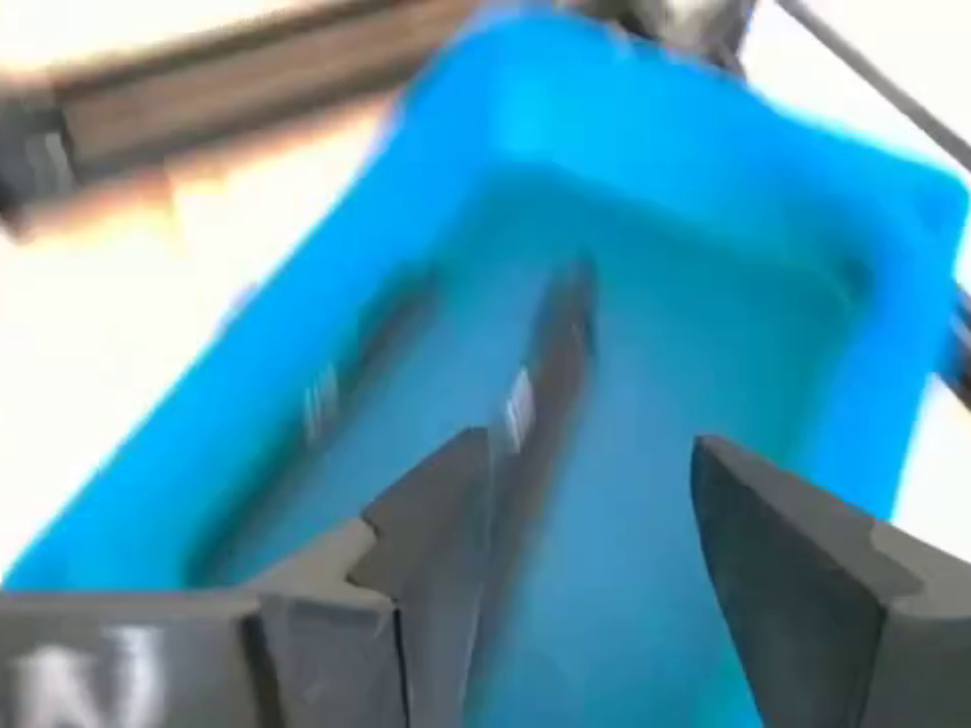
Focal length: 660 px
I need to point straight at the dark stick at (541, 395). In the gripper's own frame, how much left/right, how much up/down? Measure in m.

Move the gripper 0.002 metres to the left and 0.038 metres down.

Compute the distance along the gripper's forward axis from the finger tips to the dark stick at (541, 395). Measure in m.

0.123 metres from the fingertips.

